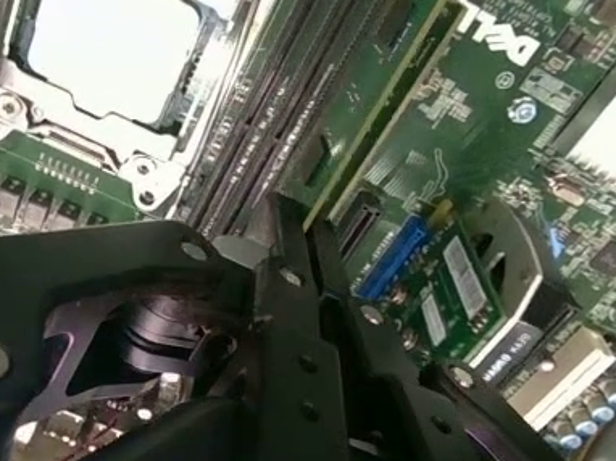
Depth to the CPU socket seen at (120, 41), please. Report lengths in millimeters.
Around 185 millimeters.
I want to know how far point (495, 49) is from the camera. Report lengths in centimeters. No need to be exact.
Around 20 centimeters.
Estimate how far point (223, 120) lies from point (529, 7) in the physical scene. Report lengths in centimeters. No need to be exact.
Around 9 centimeters.
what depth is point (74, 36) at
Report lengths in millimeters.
Around 184 millimeters.
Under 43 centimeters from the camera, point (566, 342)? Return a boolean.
True
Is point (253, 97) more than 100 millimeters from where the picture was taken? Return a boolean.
True
